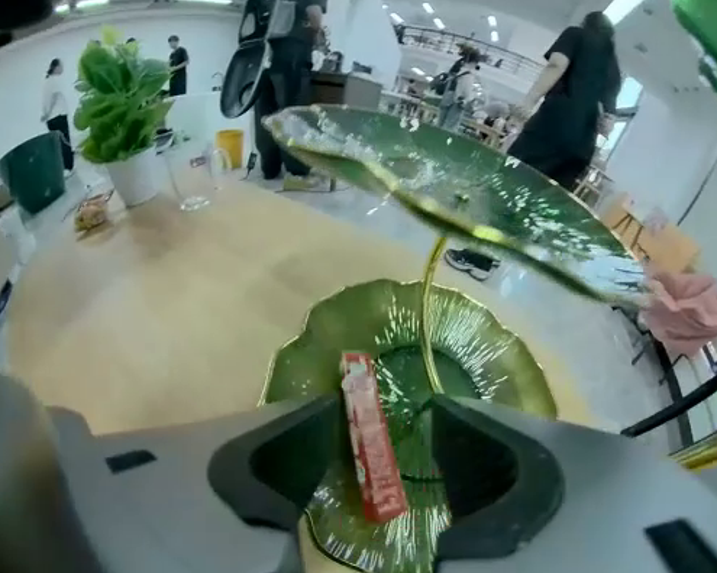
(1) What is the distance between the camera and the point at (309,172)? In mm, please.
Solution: 1442 millimeters.
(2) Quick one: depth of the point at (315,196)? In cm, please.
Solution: 139.9 centimeters.
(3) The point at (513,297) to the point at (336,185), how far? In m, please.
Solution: 1.414 meters.
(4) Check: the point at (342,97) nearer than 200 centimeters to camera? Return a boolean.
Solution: True
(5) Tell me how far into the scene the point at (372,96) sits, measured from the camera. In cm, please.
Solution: 121.4 centimeters.
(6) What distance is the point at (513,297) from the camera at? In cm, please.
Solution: 103.7 centimeters.
